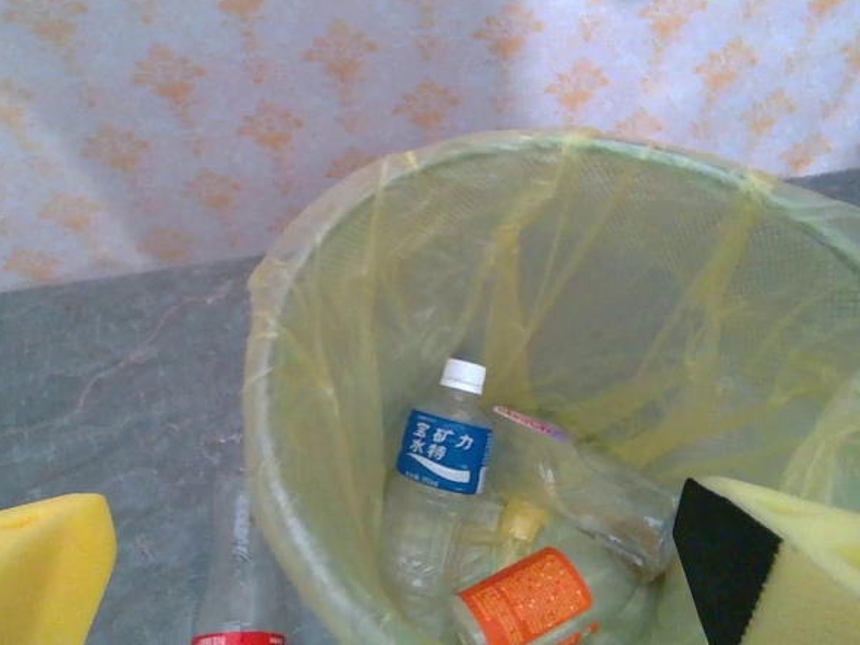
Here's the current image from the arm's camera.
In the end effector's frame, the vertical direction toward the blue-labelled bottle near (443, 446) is down.
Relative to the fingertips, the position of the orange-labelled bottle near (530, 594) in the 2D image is lower.
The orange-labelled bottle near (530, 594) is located 32.1 cm from the end effector's fingertips.
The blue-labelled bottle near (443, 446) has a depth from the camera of 38.8 cm.
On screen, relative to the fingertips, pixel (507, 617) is lower.
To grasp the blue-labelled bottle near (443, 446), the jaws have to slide right.
